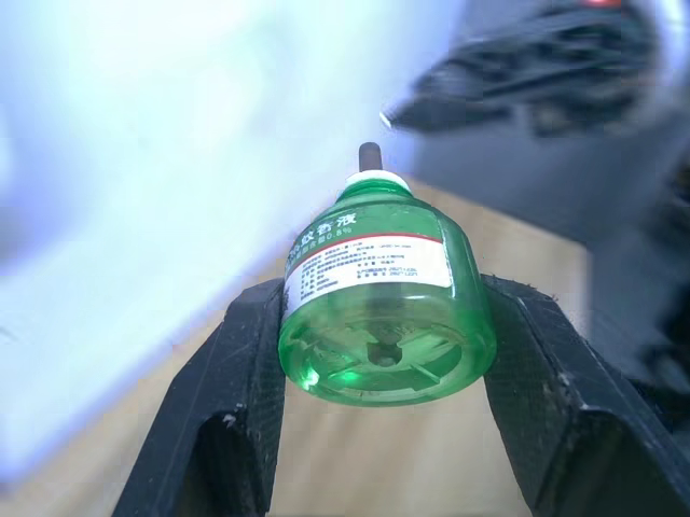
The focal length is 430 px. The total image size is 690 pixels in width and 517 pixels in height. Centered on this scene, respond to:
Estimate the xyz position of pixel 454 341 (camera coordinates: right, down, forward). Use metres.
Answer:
(0.020, 0.016, 0.077)

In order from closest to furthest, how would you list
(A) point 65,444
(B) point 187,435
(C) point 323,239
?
1. (B) point 187,435
2. (C) point 323,239
3. (A) point 65,444

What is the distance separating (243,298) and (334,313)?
0.020 metres

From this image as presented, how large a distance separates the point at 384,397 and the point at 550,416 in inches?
1.50

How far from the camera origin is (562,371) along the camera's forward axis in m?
0.060

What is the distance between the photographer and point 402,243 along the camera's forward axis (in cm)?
7.9

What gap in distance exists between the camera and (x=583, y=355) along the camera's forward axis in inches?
2.48

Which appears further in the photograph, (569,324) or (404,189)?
(404,189)

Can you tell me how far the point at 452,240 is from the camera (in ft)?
0.277

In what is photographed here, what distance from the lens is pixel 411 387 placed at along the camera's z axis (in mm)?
89

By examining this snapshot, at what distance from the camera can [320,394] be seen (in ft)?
0.297

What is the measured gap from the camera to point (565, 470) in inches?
2.42

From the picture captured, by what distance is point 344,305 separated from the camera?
0.241 ft

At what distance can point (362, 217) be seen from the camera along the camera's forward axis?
0.085 metres

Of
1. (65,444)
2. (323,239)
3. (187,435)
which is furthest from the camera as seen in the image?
(65,444)

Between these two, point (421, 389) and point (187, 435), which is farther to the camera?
point (421, 389)

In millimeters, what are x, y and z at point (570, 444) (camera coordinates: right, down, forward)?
(32, 26, 59)

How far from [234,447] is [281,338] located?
2.2 centimetres

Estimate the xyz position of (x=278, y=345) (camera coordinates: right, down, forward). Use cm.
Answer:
(-1.2, 1.7, 8.0)

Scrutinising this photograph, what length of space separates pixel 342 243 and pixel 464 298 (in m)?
0.025

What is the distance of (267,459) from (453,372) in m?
0.039

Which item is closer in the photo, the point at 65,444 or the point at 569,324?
the point at 569,324
